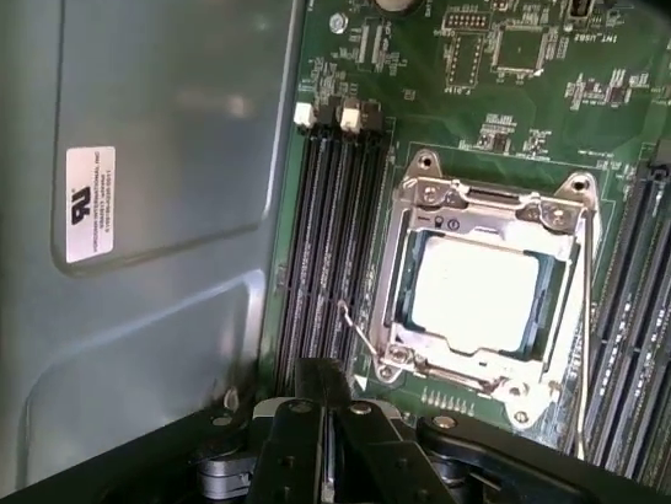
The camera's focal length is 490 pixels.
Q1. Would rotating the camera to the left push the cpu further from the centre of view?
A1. Yes.

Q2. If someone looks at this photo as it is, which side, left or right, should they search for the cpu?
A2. Right.

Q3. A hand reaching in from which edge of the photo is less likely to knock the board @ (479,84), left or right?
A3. Left.

